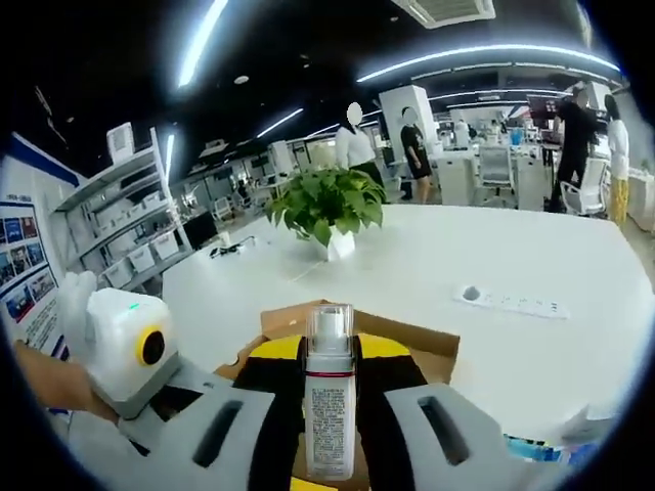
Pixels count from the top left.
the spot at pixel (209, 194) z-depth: 5.3 m
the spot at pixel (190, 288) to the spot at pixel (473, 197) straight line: 3.4 m
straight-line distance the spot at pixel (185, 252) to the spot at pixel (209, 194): 4.2 m
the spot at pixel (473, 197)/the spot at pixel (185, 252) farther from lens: The spot at pixel (473, 197)
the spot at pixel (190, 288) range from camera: 0.8 m
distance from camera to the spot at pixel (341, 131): 1.9 m
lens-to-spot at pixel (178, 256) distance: 1.8 m
